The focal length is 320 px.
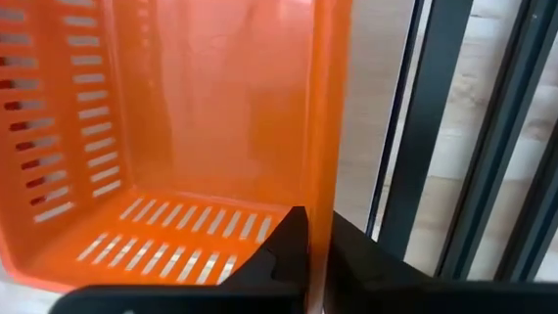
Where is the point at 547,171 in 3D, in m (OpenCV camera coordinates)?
(0.236, 0.013, 0.277)

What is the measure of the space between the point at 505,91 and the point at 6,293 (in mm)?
612

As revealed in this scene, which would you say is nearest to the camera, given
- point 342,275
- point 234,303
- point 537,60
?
point 234,303

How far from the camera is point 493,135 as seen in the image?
0.27 m

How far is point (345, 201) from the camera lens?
0.32 meters

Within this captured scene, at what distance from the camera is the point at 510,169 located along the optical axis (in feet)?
0.94

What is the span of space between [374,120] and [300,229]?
23.4 centimetres

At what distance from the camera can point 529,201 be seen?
0.948 ft

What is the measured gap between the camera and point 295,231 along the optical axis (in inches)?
3.20

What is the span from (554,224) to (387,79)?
203 millimetres

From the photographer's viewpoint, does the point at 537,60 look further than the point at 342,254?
Yes

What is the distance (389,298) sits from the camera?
5.0 centimetres

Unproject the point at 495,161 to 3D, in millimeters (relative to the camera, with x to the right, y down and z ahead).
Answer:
(194, 4, 282)

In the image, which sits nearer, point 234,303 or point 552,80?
point 234,303

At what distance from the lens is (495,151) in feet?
0.91

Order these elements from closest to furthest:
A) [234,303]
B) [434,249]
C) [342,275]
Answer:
1. [234,303]
2. [342,275]
3. [434,249]

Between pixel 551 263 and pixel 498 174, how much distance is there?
0.356 feet

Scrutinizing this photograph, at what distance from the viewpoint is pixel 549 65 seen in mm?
261

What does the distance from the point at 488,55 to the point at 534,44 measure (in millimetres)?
30

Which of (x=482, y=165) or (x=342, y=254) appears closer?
(x=342, y=254)

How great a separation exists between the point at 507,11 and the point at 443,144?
117mm

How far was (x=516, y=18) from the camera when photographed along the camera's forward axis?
0.26 m

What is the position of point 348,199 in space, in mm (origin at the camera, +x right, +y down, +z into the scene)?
(71, 43, 319)
